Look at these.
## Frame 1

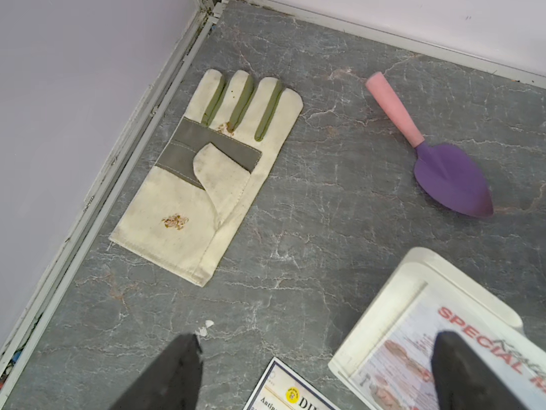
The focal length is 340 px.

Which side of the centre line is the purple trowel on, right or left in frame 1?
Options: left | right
right
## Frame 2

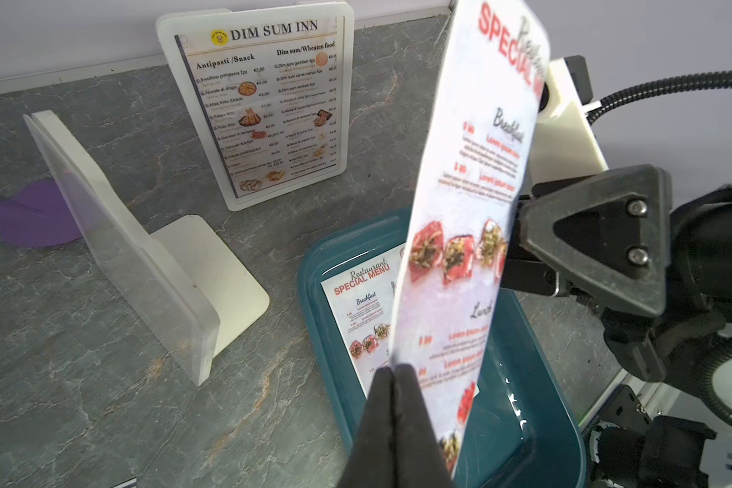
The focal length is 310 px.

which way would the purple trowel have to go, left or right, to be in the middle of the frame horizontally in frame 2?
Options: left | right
right
